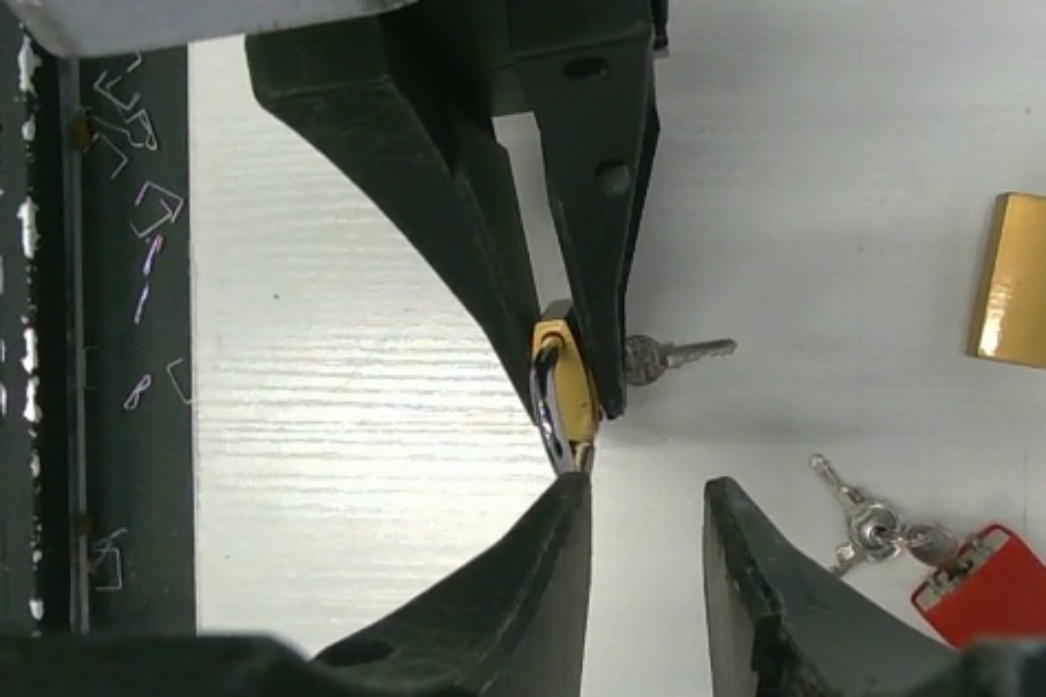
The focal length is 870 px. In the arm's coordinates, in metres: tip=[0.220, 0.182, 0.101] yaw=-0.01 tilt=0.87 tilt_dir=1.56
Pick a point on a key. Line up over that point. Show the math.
Key: pixel (649, 358)
Going straight down, the gripper lands at: (647, 456)
Offset right in the picture ≈ 0.001 m
Offset up in the picture ≈ 0.028 m
Picture right, in the arm's axes = (cos(yaw), sin(yaw)) = (cos(-0.01), sin(-0.01)) = (1.000, -0.010)
Picture up, in the arm's axes = (-sin(yaw), cos(yaw)) = (0.010, 1.000)
Move = offset right · picture right + offset up · picture up = 0.001 · (1.000, -0.010) + 0.028 · (0.010, 1.000) = (0.001, 0.028) m
Goal = tip + move = (0.220, 0.182) + (0.001, 0.028) = (0.221, 0.210) m
Length of the move = √(0.001² + 0.028²) = 0.028 m
Lined up before the move (within 0.02 m)? 0.028 ≥ 0.02, so no
